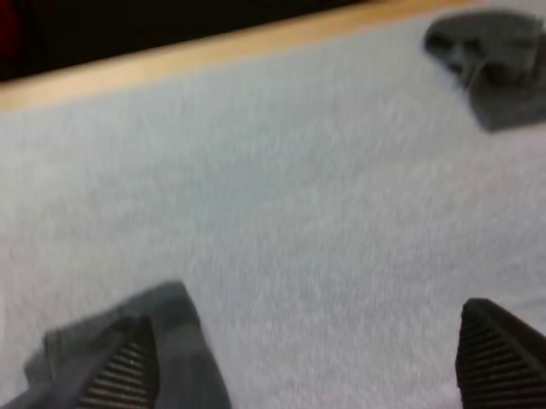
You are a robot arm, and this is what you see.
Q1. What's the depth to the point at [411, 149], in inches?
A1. 24.0 inches

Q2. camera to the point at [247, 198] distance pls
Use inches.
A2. 22.5 inches

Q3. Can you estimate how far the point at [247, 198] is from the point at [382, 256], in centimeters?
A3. 16.0 centimeters

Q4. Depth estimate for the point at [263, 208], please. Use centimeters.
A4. 56.4 centimeters

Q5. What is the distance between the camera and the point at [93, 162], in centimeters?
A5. 61.2 centimeters

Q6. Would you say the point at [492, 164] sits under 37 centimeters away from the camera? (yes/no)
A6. no

